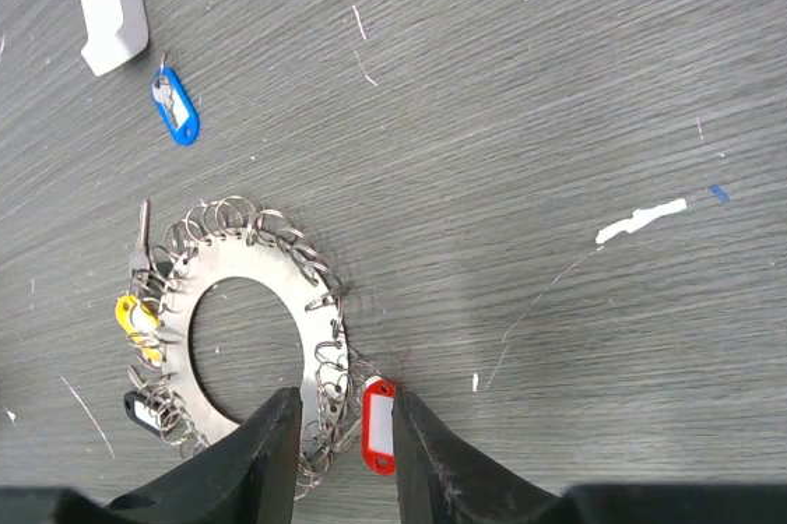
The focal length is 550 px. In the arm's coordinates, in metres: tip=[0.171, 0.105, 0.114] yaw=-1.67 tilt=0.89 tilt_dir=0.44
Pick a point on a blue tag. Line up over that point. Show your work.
Blue tag: pixel (179, 113)
Going straight down, the gripper lands at: (480, 346)
Gap right in the picture ≈ -0.179 m
Gap up in the picture ≈ 0.119 m
Picture right, in the arm's axes = (cos(yaw), sin(yaw)) = (cos(-1.67), sin(-1.67)) = (-0.099, -0.995)
Picture up, in the arm's axes = (-sin(yaw), cos(yaw)) = (0.995, -0.099)
Move = gap right · picture right + gap up · picture up = -0.179 · (-0.099, -0.995) + 0.119 · (0.995, -0.099) = (0.136, 0.166) m
Target = tip + move = (0.171, 0.105) + (0.136, 0.166) = (0.307, 0.271) m
Distance to move = √(0.136² + 0.166²) = 0.215 m
Lined up to begin with (within 0.02 m)? 0.215 ≥ 0.02, so no
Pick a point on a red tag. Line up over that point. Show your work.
Red tag: pixel (378, 447)
Going straight down, the gripper lands at: (480, 346)
Gap right in the picture ≈ -0.050 m
Gap up in the picture ≈ -0.055 m
Picture right, in the arm's axes = (cos(yaw), sin(yaw)) = (cos(-1.67), sin(-1.67)) = (-0.099, -0.995)
Picture up, in the arm's axes = (-sin(yaw), cos(yaw)) = (0.995, -0.099)
Move = gap right · picture right + gap up · picture up = -0.050 · (-0.099, -0.995) + (-0.055) · (0.995, -0.099) = (-0.050, 0.055) m
Target = tip + move = (0.171, 0.105) + (-0.050, 0.055) = (0.121, 0.160) m
Distance to move = √((-0.050)² + 0.055²) = 0.074 m
Lined up to begin with (within 0.02 m)? 0.074 ≥ 0.02, so no
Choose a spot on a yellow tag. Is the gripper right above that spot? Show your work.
Yellow tag: pixel (134, 319)
Going straight down, the gripper lands at: (480, 346)
Gap right in the picture ≈ -0.226 m
Gap up in the picture ≈ -0.001 m
Picture right, in the arm's axes = (cos(yaw), sin(yaw)) = (cos(-1.67), sin(-1.67)) = (-0.099, -0.995)
Picture up, in the arm's axes = (-sin(yaw), cos(yaw)) = (0.995, -0.099)
Move = gap right · picture right + gap up · picture up = -0.226 · (-0.099, -0.995) + (-0.001) · (0.995, -0.099) = (0.021, 0.225) m
Target = tip + move = (0.171, 0.105) + (0.021, 0.225) = (0.192, 0.330) m
Distance to move = √(0.021² + 0.225²) = 0.226 m
Lined up (within 0.02 m)? 0.226 ≥ 0.02, so no
